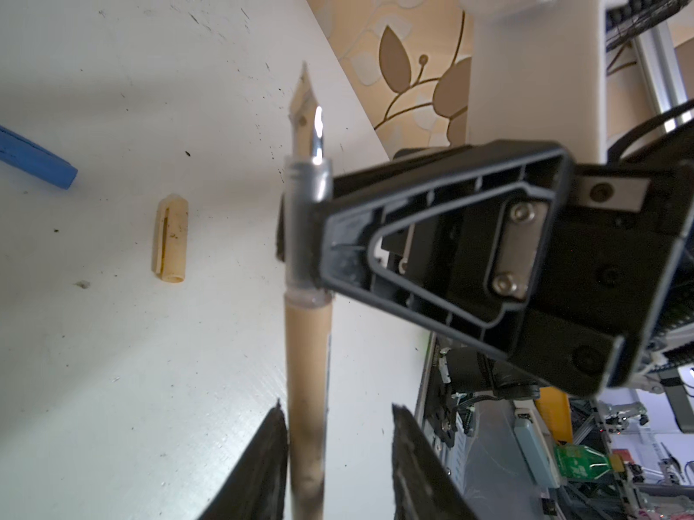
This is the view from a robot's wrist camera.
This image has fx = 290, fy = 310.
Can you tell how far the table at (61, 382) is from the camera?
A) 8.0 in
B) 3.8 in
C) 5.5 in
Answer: C
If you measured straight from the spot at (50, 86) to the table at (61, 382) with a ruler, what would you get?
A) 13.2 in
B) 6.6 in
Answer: B
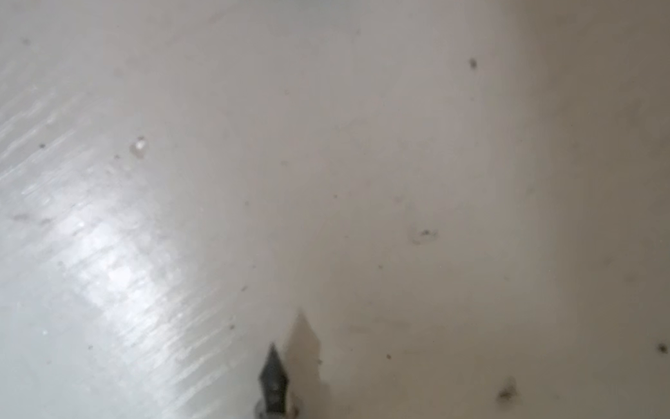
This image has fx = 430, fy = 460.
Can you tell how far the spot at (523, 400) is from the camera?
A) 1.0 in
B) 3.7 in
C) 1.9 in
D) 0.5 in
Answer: B
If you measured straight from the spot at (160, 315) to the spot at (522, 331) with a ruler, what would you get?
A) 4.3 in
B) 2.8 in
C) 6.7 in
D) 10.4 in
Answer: B
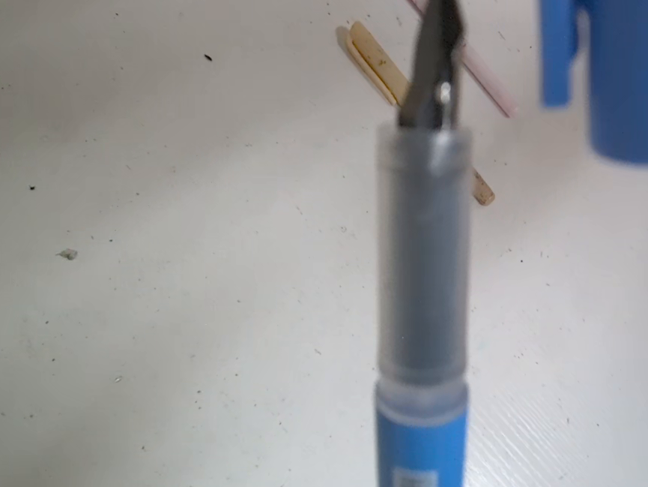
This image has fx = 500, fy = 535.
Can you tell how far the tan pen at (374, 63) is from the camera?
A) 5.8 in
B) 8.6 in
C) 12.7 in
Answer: C
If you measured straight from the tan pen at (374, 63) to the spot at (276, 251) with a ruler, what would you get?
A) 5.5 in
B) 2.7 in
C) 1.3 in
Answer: A
